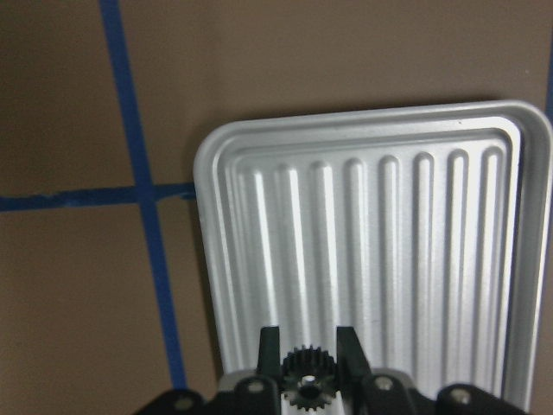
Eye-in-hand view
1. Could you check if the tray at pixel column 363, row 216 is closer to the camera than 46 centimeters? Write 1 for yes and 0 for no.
1
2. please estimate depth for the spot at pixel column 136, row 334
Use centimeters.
Approximately 25.8 centimeters.
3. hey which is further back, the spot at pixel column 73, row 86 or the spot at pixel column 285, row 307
Probably the spot at pixel column 285, row 307.
